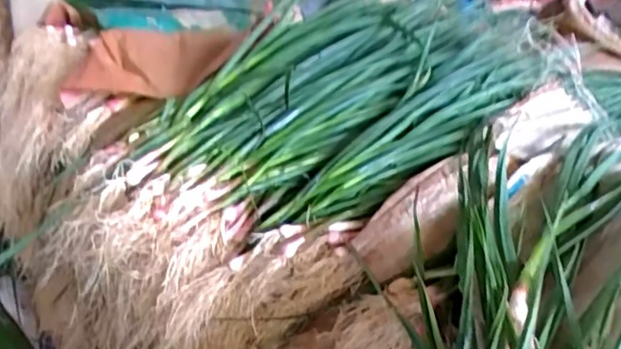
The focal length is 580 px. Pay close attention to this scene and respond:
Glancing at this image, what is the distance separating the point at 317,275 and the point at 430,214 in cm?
12.8

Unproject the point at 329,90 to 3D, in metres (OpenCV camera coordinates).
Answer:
(0.021, -0.094, 0.653)

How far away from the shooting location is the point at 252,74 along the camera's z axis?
26.77 inches

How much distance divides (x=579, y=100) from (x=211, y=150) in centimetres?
44.6

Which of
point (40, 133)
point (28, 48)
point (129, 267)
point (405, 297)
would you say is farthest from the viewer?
point (28, 48)

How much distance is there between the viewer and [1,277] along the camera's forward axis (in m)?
1.15

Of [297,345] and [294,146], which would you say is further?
[294,146]

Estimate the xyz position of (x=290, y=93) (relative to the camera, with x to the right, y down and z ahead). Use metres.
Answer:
(-0.023, -0.091, 0.652)

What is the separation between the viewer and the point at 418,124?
622 mm

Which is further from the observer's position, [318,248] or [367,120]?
[367,120]

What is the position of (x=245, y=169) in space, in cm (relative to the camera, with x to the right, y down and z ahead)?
(-6.9, -0.5, 61.9)

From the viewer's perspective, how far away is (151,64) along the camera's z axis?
81.9cm

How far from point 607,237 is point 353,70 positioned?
12.43 inches

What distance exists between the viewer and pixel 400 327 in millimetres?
422

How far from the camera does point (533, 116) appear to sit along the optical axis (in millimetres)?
670

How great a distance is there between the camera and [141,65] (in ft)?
2.70

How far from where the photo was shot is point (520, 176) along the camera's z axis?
56.1 centimetres

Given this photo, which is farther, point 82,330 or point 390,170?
point 82,330

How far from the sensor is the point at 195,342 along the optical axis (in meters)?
0.54

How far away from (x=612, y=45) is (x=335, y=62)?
0.62 metres

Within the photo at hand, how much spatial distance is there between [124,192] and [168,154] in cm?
6.2

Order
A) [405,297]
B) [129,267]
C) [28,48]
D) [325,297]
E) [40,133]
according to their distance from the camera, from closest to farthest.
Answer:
[405,297] < [325,297] < [129,267] < [40,133] < [28,48]

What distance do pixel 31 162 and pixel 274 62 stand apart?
38.6 cm
